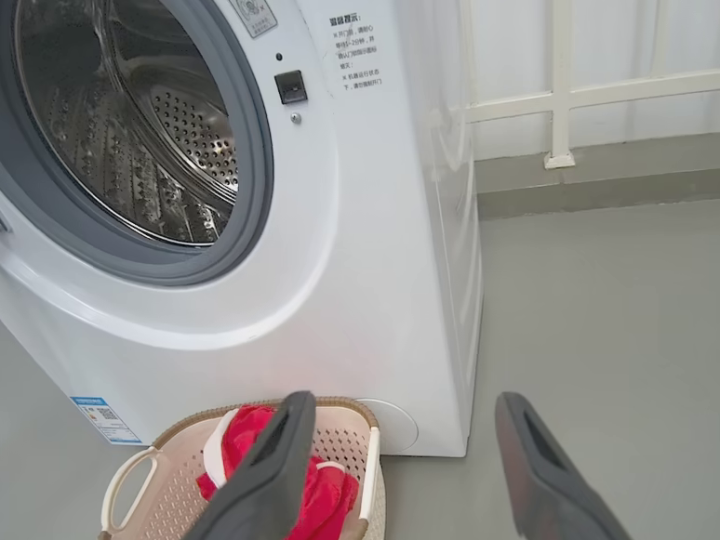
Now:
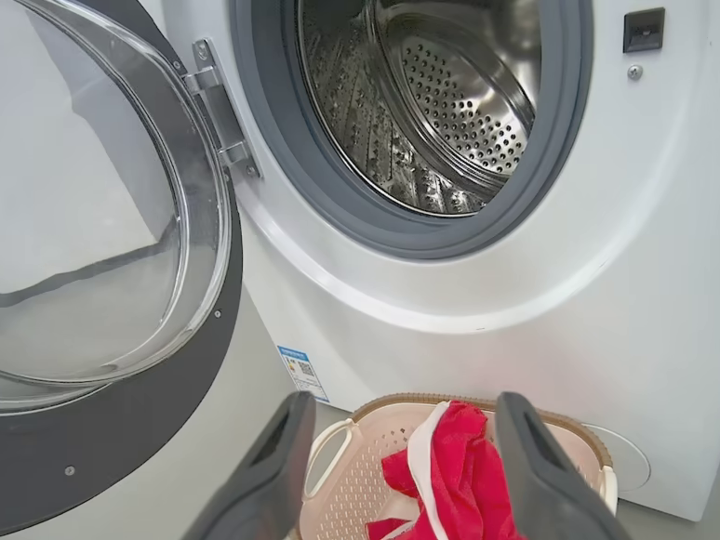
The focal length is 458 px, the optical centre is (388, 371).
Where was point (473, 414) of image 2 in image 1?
[262, 412]
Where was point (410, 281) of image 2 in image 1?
[182, 306]
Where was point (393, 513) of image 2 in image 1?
hidden
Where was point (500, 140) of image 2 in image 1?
hidden
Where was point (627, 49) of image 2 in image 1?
[285, 101]
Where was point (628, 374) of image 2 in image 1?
[371, 350]
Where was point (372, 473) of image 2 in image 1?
[188, 492]
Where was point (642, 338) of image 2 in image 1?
[369, 320]
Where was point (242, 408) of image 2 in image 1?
[48, 472]
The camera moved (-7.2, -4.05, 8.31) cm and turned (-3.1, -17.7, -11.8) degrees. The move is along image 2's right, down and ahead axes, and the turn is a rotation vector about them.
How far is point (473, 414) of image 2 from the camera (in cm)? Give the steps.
In image 1: (262, 412)
Lens distortion: small
With the camera's turn undone = (262, 412) rotated by (3.1, 17.7, 11.8) degrees = (403, 375)
Parallax in x = 403 - 473 = -70 px
Pixels from centre = 403 - 388 = 15 px
Depth = (focal length * move right - pixels from centre * move ahead) / parallax = (458 * (-7.2) - 15 * 8.31) / (-70) = (-3297.6 - 124.65) / (-70) = -3422.25 / (-70) = 48.9 cm
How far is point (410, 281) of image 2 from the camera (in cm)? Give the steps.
In image 1: (182, 306)
Lens distortion: small
With the camera's turn undone = (182, 306) rotated by (3.1, 17.7, 11.8) degrees = (352, 262)
Parallax in x = 352 - 410 = -58 px
Pixels from centre = 352 - 388 = -36 px
Depth = (focal length * move right - pixels from centre * move ahead) / parallax = (458 * (-7.2) - (-36) * 8.31) / (-58) = (-3297.6 - (-299.16)) / (-58) = -2998.44 / (-58) = 51.7 cm
